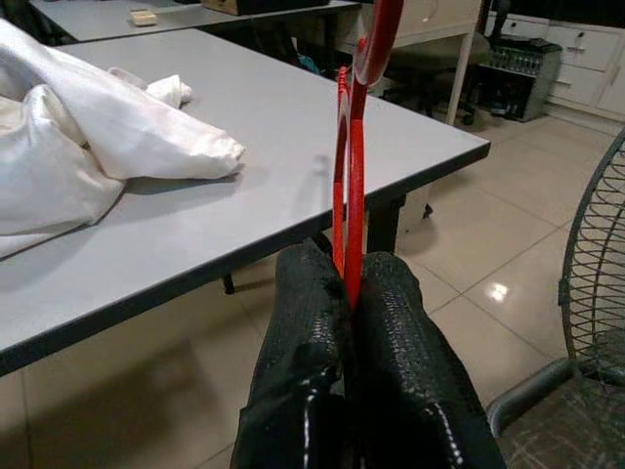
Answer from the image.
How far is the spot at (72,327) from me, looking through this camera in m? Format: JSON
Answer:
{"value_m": 0.21}
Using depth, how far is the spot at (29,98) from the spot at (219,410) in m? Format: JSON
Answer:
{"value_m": 0.80}
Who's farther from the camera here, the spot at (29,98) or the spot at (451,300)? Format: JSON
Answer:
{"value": "spot at (451,300)"}
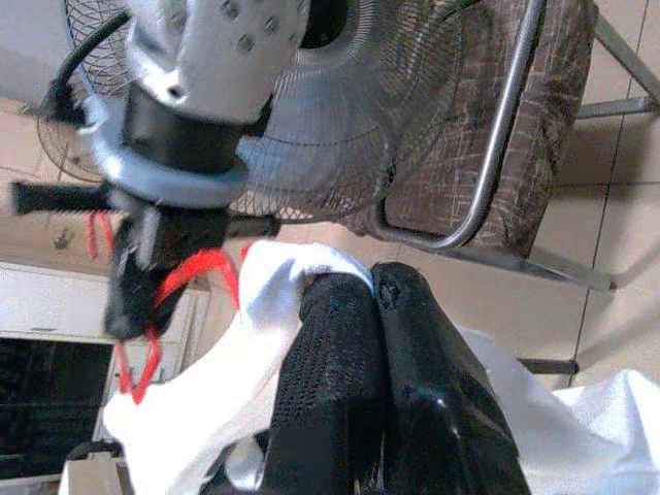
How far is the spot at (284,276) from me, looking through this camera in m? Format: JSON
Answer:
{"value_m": 0.10}
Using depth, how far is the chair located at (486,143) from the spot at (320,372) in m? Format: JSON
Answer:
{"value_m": 0.62}
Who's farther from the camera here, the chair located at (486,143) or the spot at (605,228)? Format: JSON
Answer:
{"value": "spot at (605,228)"}
